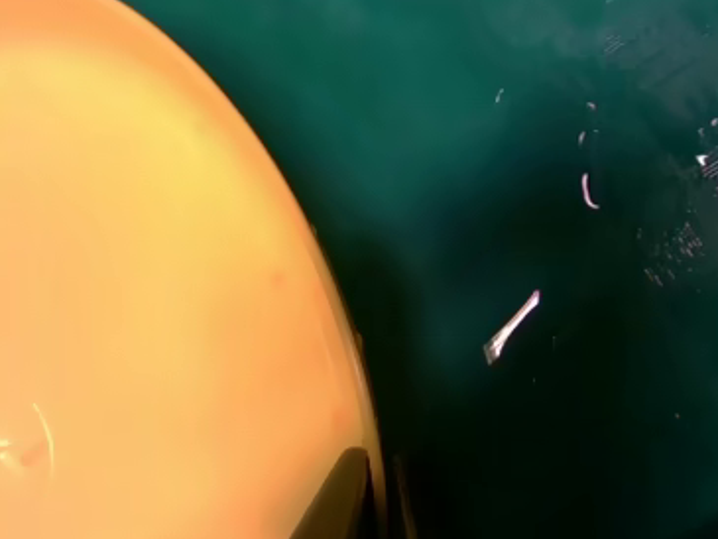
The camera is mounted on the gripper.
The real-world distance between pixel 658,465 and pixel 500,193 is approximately 0.046 m.
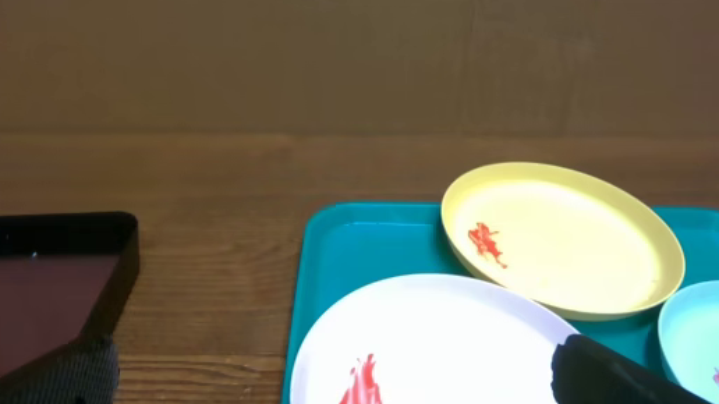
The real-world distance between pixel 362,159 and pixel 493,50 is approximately 0.218 m.
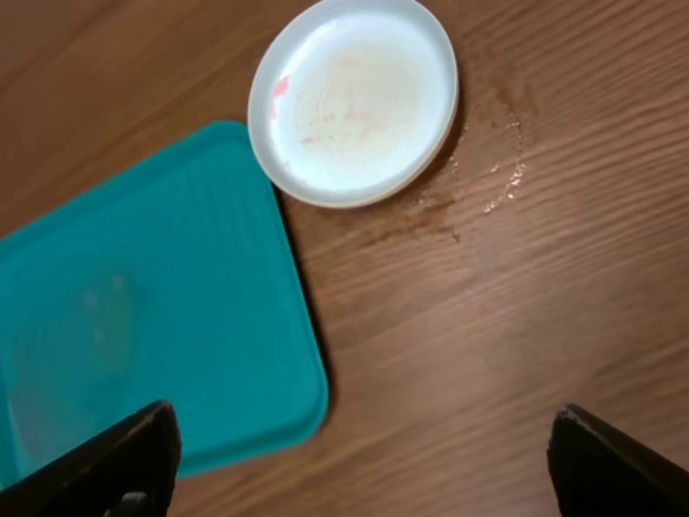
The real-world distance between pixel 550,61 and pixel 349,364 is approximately 0.286 m.
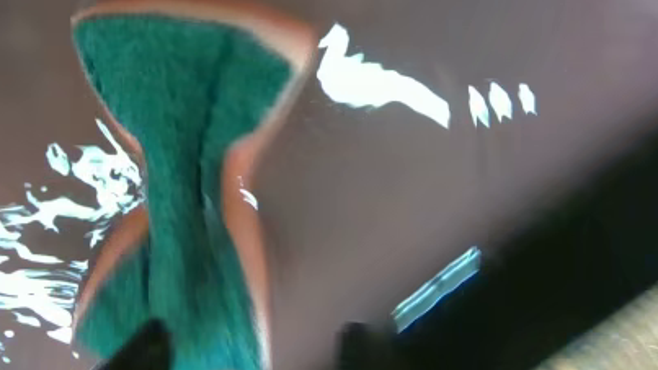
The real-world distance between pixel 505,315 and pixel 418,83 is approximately 0.067 m.
